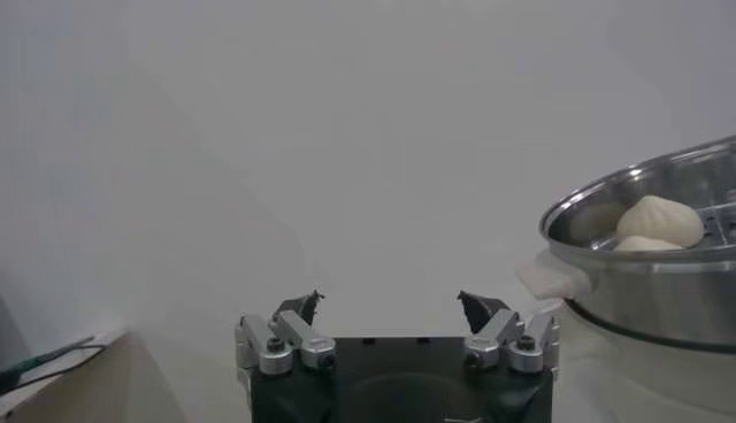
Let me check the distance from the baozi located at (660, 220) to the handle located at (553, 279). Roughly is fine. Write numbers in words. Six inches
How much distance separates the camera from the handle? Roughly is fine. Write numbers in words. Thirteen inches
